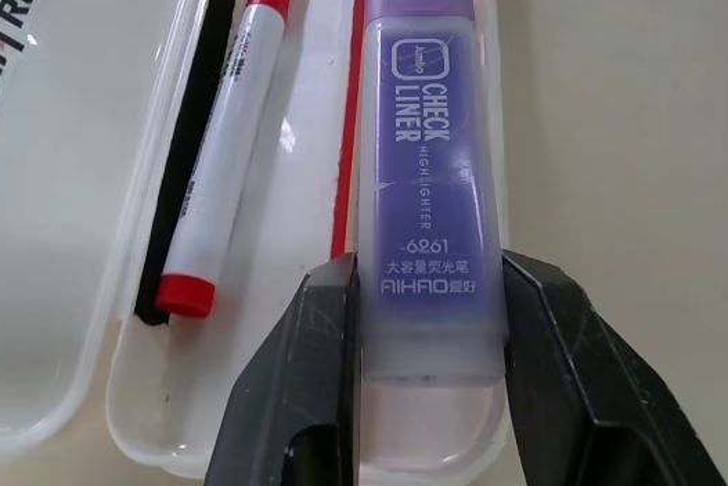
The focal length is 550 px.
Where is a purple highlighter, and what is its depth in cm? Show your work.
Position in the image: (432, 173)
Edge pixels: (361, 155), (487, 150)
Size in pixels = sqrt((487 - 361)**2 + (155 - 150)**2) = 126 px
Physical size ~ 2.4 cm
Depth = focal length * physical size / size in pixels = 550 * 2.4 / 126 = 10.5 cm
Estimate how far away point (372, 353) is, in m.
0.09
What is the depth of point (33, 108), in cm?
13.9
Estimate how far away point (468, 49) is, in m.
0.12
